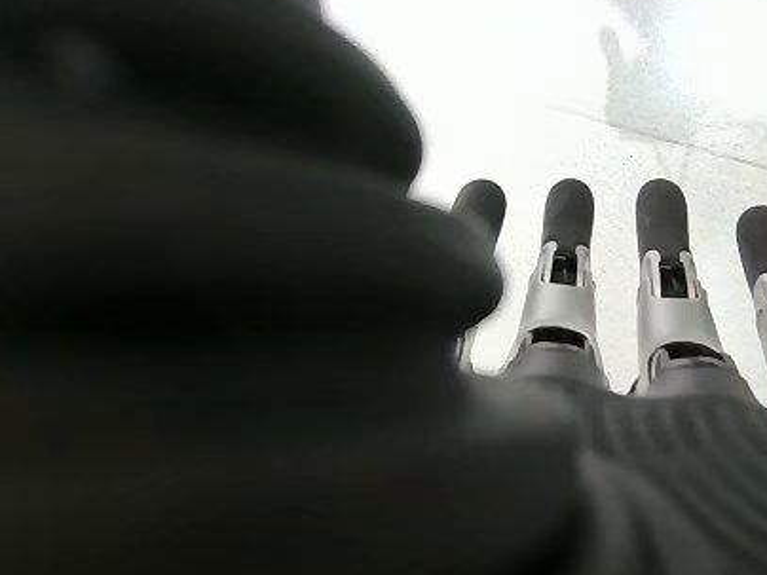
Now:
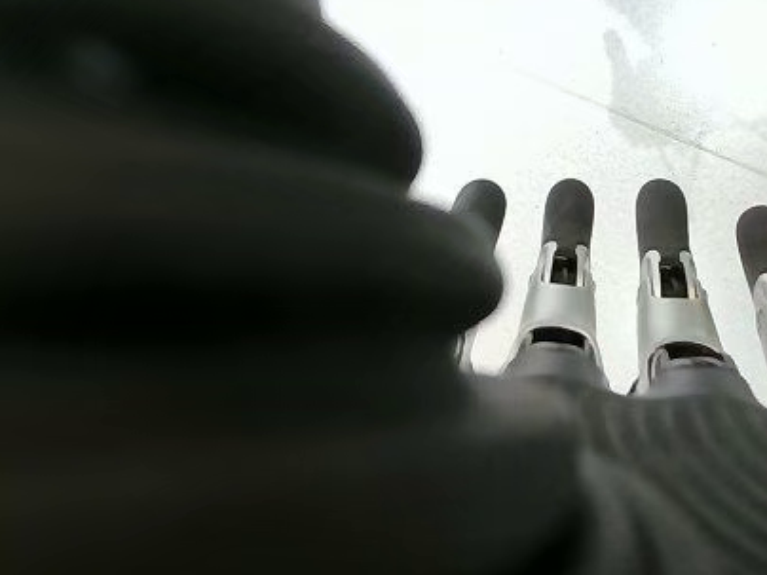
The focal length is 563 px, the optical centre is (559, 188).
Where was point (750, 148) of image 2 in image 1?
out of view
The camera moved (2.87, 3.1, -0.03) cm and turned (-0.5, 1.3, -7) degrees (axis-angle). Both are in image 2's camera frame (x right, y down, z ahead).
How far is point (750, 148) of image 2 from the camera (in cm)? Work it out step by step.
Match in image 1: out of view, so can't triangulate
Estimated depth ≈ 59.6 cm
